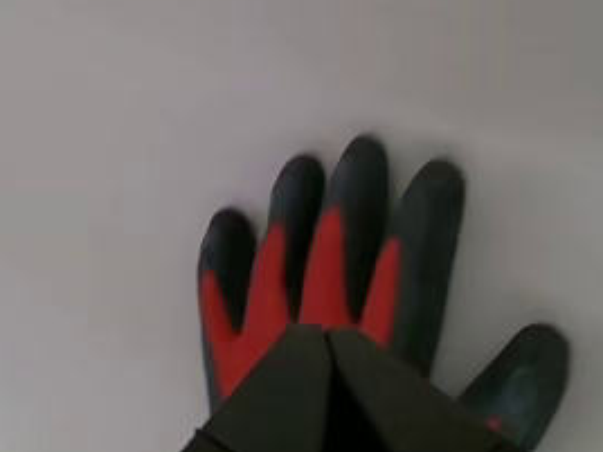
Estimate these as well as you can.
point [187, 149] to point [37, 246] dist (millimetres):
100
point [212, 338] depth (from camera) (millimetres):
375
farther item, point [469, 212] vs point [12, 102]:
point [12, 102]
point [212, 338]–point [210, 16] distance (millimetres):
169
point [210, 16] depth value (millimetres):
442
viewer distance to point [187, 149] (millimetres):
428
